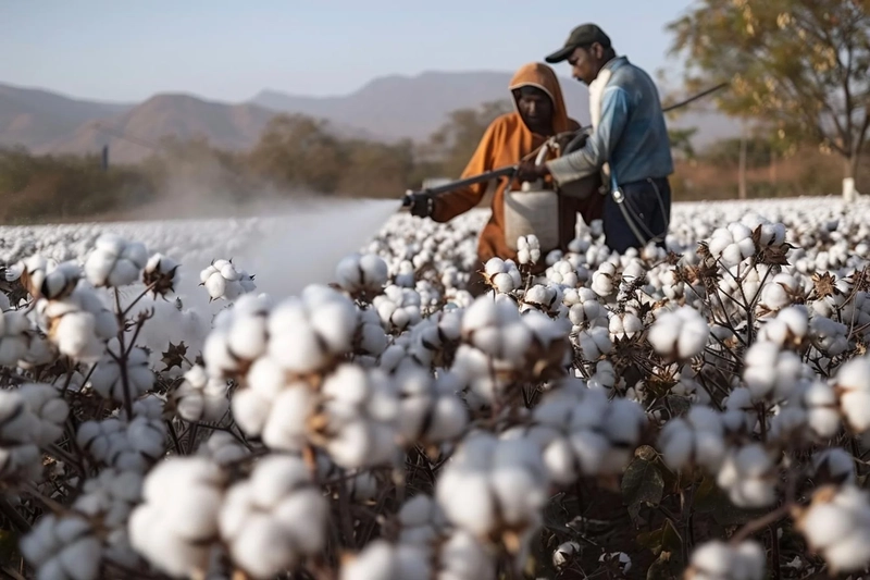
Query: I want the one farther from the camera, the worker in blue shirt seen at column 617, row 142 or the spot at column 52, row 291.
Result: worker in blue shirt seen at column 617, row 142
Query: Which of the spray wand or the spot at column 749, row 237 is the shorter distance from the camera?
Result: spot at column 749, row 237
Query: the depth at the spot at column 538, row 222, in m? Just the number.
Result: 4.97
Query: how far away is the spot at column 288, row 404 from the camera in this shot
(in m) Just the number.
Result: 2.23
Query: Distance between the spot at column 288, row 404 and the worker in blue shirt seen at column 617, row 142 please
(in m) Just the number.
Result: 2.94
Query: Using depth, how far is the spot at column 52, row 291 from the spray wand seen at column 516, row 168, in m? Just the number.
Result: 2.89
